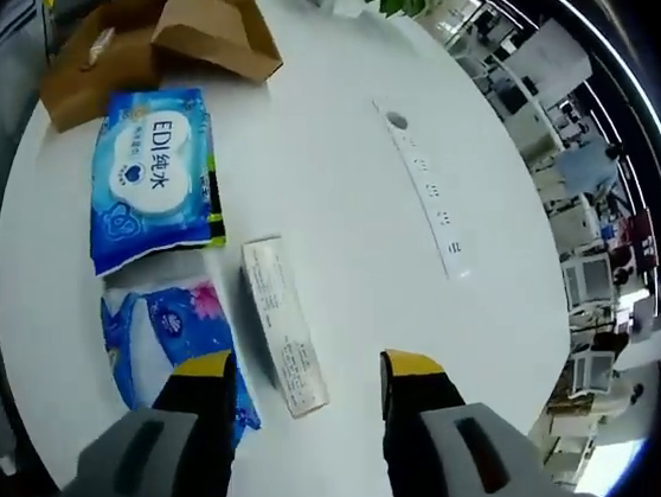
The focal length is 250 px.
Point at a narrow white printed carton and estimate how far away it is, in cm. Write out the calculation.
Position in the image: (283, 341)
Endpoints: (264, 333), (305, 320)
Apparent span = sqrt((305 - 264)^2 + (333 - 320)^2) = 43 px
Physical span ≈ 2.7 cm
Depth = focal length * physical span / apparent span = 250 * 2.7 / 43 = 15.7 cm
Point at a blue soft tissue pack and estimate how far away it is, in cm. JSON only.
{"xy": [169, 344], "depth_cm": 12.6}
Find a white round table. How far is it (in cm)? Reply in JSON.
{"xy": [331, 191], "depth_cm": 26.1}
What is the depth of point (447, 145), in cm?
37.0
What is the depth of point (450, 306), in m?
0.27
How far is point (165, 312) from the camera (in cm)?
13.5
